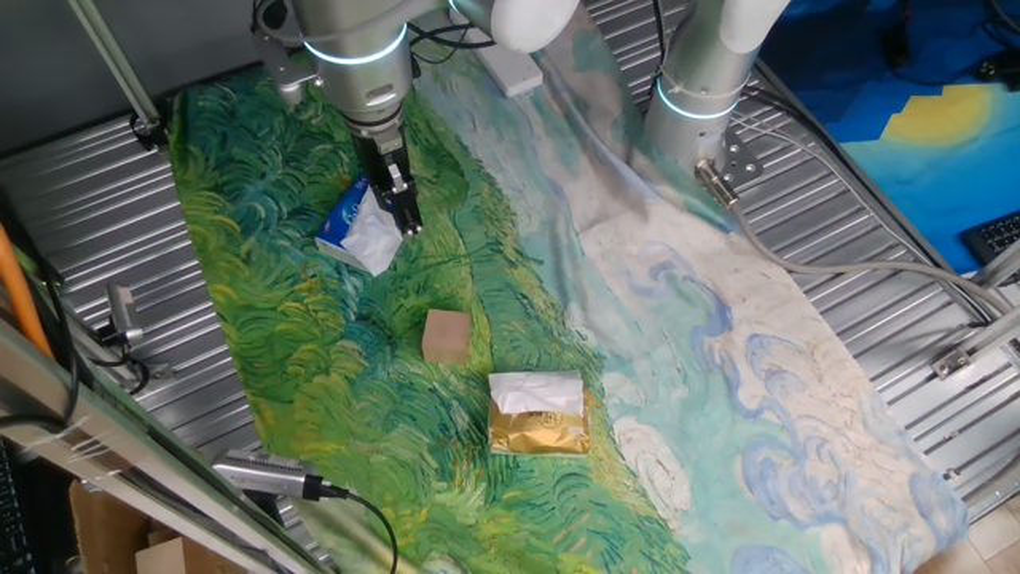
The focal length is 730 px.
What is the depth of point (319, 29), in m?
0.649
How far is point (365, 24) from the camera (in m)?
0.647
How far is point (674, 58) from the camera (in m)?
1.029
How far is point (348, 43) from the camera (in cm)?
66.0
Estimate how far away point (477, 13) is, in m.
0.637
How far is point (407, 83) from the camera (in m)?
0.753
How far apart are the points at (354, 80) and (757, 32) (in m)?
0.544
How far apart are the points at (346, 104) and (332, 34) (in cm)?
9.4
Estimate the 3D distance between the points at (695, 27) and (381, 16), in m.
0.490
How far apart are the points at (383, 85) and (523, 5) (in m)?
0.178
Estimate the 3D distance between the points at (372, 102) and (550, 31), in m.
0.196
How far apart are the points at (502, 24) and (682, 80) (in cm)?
48.9
